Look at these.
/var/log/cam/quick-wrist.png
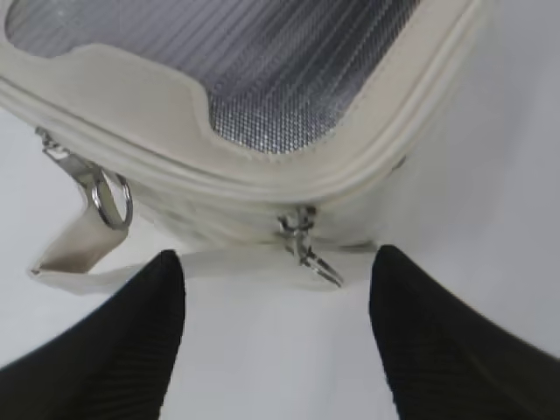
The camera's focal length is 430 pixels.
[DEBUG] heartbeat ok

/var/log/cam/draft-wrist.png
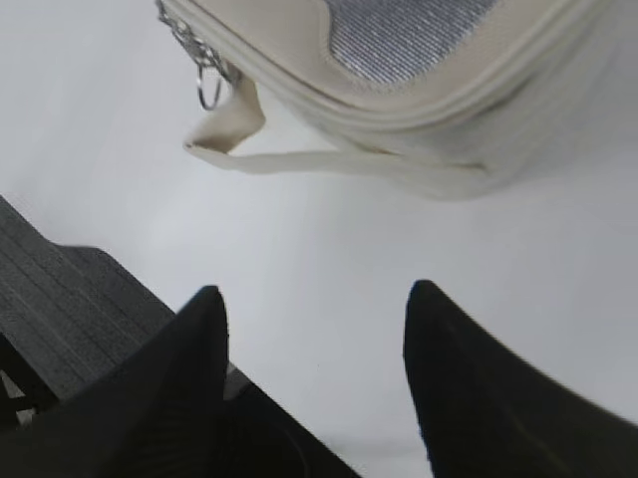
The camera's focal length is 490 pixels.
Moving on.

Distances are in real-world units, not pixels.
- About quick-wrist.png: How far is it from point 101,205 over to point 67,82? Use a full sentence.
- Between point 101,205 and point 67,82, the distance is 58 mm.
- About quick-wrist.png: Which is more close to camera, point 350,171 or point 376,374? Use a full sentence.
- Between point 350,171 and point 376,374, the one that comes first in depth is point 350,171.
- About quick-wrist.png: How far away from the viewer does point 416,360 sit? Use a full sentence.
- The range from the camera to point 416,360 is 89 mm.
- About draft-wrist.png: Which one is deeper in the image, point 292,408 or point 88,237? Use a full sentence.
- Of point 88,237 and point 292,408, the one with the larger depth is point 88,237.
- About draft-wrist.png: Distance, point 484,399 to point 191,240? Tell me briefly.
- Straight-line distance, point 484,399 to point 191,240: 261 mm.
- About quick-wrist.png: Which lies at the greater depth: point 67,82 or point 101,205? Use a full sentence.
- For point 67,82 versus point 101,205, the deeper object is point 101,205.
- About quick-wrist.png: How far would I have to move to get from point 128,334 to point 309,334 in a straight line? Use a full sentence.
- The Euclidean distance from point 128,334 to point 309,334 measures 133 mm.
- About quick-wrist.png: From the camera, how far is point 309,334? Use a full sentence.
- By my estimate, point 309,334 is 201 mm from the camera.
